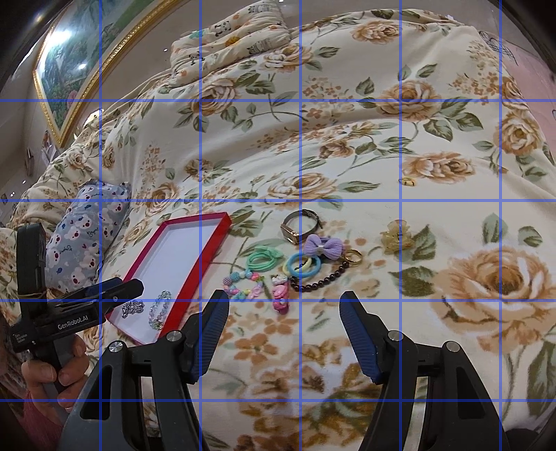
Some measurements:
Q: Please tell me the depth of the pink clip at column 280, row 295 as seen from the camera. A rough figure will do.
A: 244 mm
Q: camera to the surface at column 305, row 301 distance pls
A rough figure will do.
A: 237 mm
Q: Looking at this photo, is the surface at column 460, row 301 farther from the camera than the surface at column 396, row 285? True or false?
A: false
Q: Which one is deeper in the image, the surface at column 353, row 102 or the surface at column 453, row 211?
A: the surface at column 353, row 102
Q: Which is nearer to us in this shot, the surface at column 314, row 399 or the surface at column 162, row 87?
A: the surface at column 314, row 399
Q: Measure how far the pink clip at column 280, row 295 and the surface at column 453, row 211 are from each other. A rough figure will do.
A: 266 mm
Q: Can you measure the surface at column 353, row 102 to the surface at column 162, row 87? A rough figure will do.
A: 672 mm
